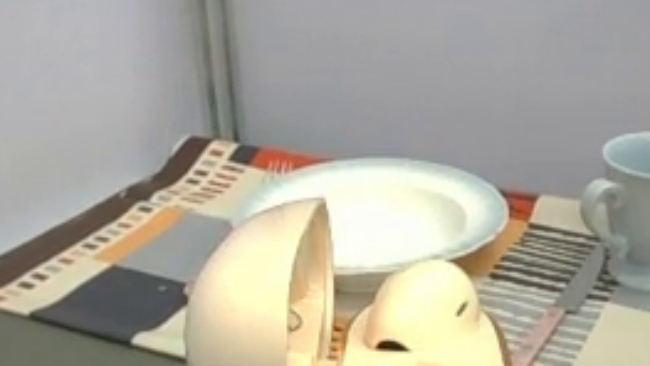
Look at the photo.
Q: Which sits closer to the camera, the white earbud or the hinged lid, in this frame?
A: The hinged lid.
